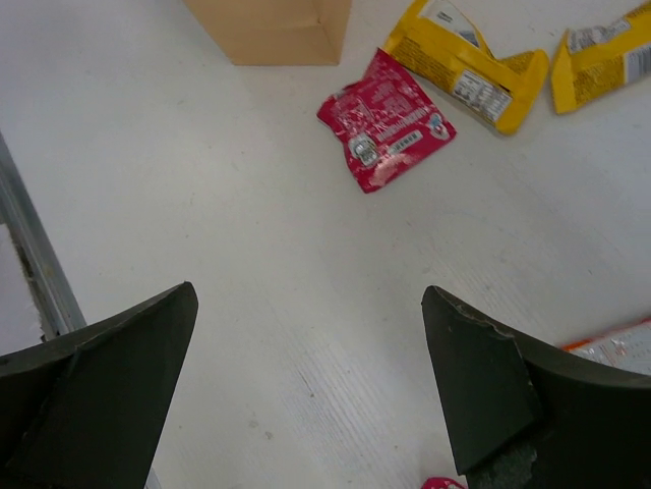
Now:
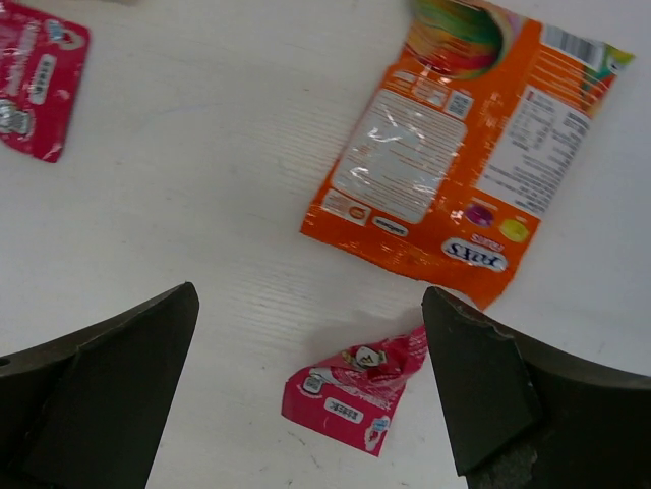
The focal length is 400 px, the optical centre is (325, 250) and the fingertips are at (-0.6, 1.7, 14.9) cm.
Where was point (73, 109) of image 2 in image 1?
[406, 171]
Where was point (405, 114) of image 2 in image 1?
out of view
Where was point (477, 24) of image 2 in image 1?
out of view
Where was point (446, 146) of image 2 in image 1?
out of view
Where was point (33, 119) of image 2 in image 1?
[377, 161]
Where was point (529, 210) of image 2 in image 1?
out of view
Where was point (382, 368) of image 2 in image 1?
out of view
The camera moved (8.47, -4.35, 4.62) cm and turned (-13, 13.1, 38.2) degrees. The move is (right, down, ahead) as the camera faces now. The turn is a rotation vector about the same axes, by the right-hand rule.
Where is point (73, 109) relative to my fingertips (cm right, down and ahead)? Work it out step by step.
In image 1: (406, 171)
Lens distortion: small
Corrected for the turn = (406, 171) rotated by (13, -13.1, -38.2) degrees = (220, 71)
Shift in x = 220 − 73 = 147 px
Pixels from centre = 220 − 325 = -105 px
Depth = (focal length × move right − pixels from centre × move ahead) / shift = (400 × 8.47 − (-105) × 4.62) / 147 = (3388 − (-485.1)) / 147 = 3873.1 / 147 = 26.3 cm
Right of the camera ≈ -16.8 cm
Down from the camera ≈ -9.4 cm
Offset = (right, down, depth) − fingertips = (-16.8, -9.4, 26.3) − (-0.6, 1.7, 14.9) = (-16.2, -11.1, 11.4) cm
If I closed now, would that point be between the fingertips? no
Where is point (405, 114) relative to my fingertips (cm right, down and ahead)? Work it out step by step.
In image 1: out of view, so can't triangulate
Estimated depth ≈ 21.9 cm
Right of the camera = (x − centre x) × depth / focal length = (405 − 325) × 21.9 / 400 = 4.4 cm
Down from the camera = (y − centre y) × depth / focal length = (114 − 250) × 21.9 / 400 = -7.4 cm
Offset = (right, down, depth) − fingertips = (4.4, -7.4, 21.9) − (-0.6, 1.7, 14.9) = (5.0, -9.1, 7.0) cm
If I closed now, would that point be between the fingertips? no
